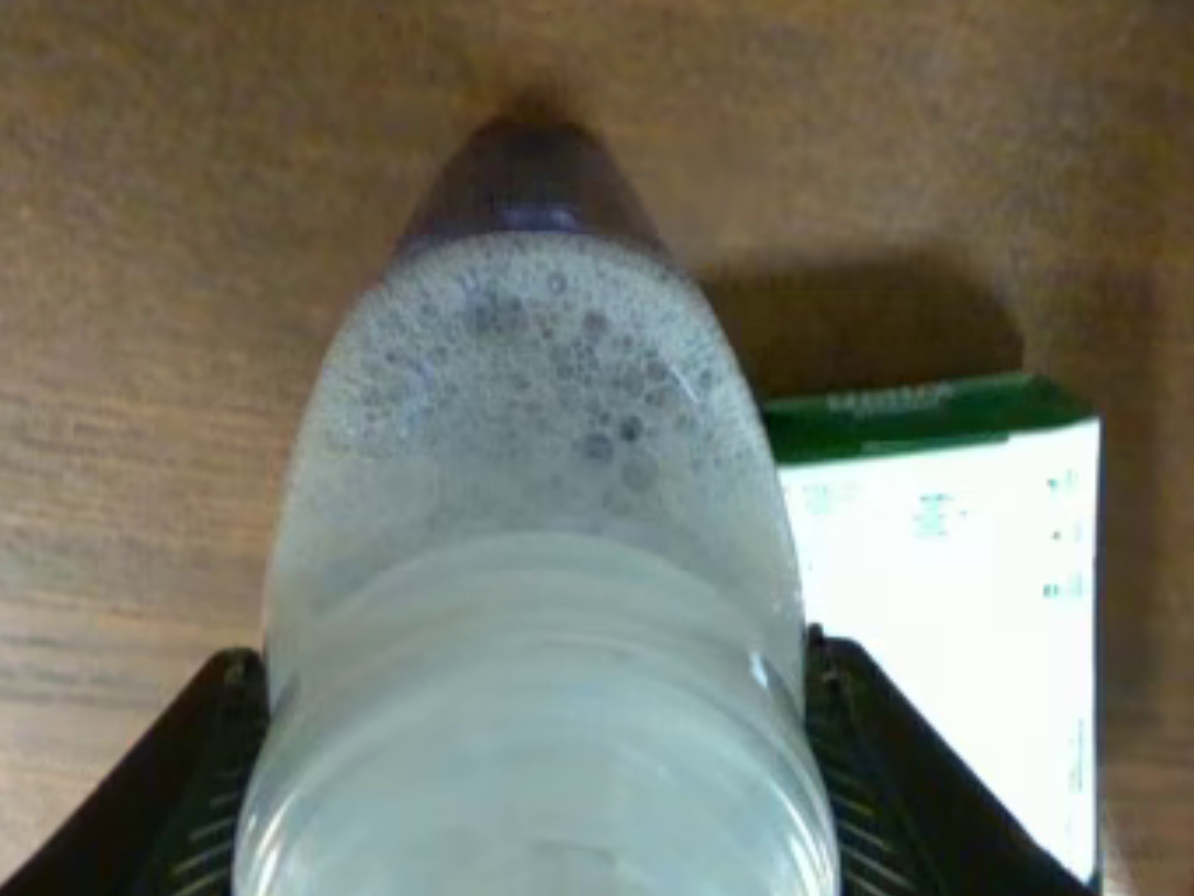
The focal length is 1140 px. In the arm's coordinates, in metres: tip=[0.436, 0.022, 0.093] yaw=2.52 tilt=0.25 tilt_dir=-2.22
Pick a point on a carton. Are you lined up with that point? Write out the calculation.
Carton: at (950, 568)
Where the gripper would land: (541, 709)
Error right in the image ≈ 0.062 m
Error up in the image ≈ -0.022 m (measured in the arm's xy plane; from this camera angle, the point appears above the landing spot)
Image right, in the arm's axes = (cos(yaw), sin(yaw)) = (cos(2.52), sin(2.52)) = (-0.813, 0.582)
Image up, in the arm's axes = (-sin(yaw), cos(yaw)) = (-0.582, -0.813)
Move = error right × image right + error up × image up = 0.062 × (-0.813, 0.582) + (-0.022) × (-0.582, -0.813) = (-0.038, 0.054) m
New position = tip + move = (0.436, 0.022) + (-0.038, 0.054) = (0.398, 0.076) m
Distance to move = √((-0.038)² + 0.054²) = 0.066 m
Lined up (within 0.02 m)? 0.066 ≥ 0.02, so no
